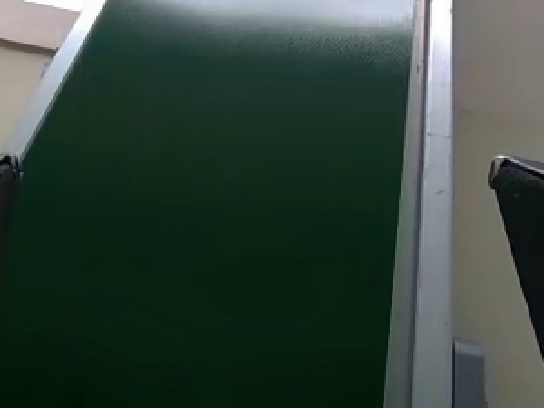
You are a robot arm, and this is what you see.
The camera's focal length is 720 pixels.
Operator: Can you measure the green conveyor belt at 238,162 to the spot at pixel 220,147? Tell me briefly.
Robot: About 0.5 cm.
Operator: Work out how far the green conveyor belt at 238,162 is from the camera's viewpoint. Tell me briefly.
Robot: The camera is 14.4 cm from the green conveyor belt at 238,162.
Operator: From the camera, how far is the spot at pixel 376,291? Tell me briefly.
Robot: It's about 12.5 cm away.
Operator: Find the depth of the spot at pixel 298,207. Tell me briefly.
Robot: 13.7 cm.
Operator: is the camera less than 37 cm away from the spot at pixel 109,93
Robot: Yes
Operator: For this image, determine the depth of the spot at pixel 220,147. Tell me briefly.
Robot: About 14.6 cm.
